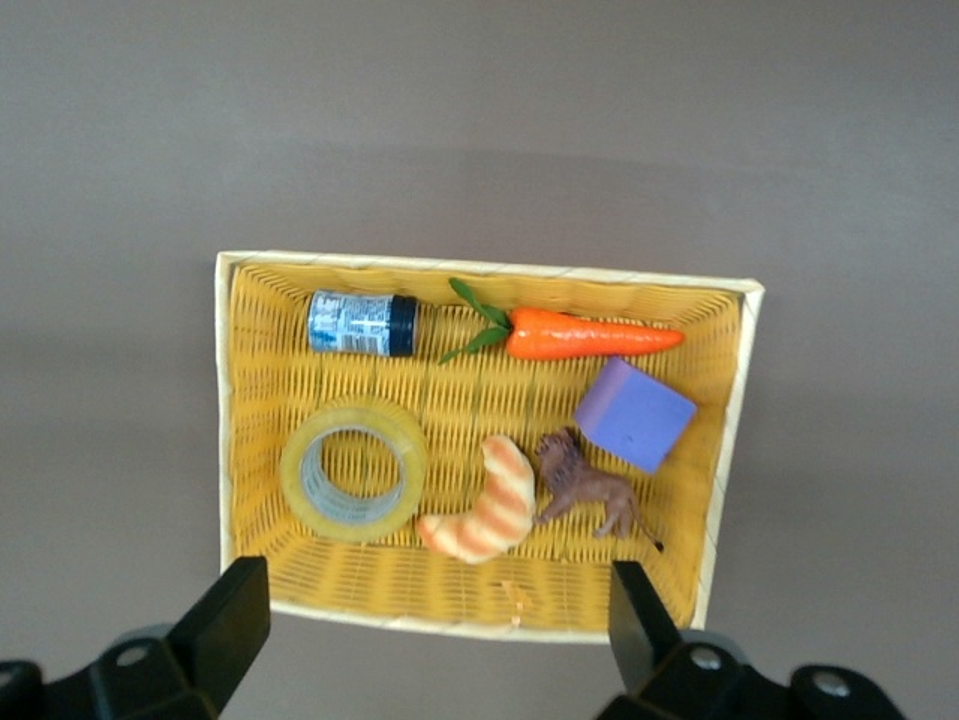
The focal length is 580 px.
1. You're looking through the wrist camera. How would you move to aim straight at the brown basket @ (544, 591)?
Right 65 millimeters, down 166 millimeters.
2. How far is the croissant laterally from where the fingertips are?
Right 6 millimeters.
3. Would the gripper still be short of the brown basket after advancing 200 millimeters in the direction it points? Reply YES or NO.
YES.
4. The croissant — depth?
478 millimeters.
